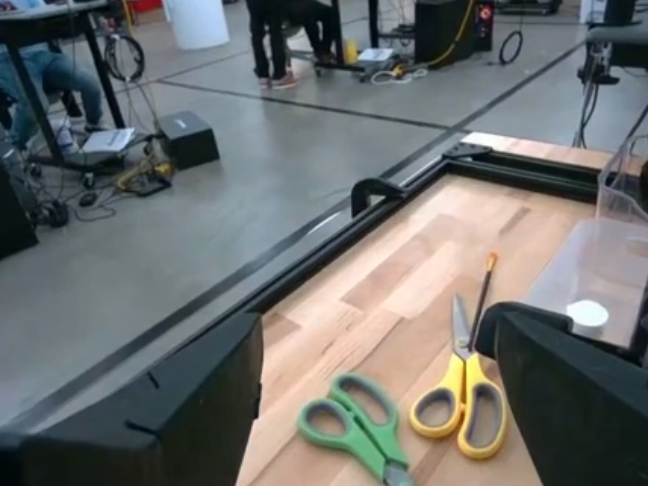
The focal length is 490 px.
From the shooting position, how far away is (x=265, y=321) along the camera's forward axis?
53.2 centimetres

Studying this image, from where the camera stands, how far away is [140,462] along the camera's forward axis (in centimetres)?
5.4

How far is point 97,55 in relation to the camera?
3.209 metres

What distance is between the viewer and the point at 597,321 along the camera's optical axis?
328mm

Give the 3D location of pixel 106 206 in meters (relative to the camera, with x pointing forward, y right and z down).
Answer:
(2.992, -1.308, -0.219)

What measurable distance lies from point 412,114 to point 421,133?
1.339 feet

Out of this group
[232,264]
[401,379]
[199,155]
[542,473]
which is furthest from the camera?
[199,155]

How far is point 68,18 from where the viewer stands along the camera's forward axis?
293.5 cm

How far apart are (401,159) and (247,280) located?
143.3 centimetres

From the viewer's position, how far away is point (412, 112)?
150.65 inches

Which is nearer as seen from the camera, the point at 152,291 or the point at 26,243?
the point at 152,291

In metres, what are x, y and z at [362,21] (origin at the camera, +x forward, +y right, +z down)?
(5.601, 0.447, -2.529)

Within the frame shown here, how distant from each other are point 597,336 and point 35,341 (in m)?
2.130

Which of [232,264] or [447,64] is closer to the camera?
[232,264]

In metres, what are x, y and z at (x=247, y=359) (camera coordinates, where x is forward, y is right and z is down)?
(0.092, -0.014, 0.022)

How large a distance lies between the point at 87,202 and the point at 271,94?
7.447 feet

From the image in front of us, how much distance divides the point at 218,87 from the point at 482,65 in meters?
2.660

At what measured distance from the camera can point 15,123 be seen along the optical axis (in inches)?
119.38

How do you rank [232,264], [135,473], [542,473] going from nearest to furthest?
[135,473] → [542,473] → [232,264]

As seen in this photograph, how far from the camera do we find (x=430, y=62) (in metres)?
4.903

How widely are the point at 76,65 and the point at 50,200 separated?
95.6 cm

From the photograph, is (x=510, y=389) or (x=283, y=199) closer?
(x=510, y=389)

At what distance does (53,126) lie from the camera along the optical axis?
3.371m
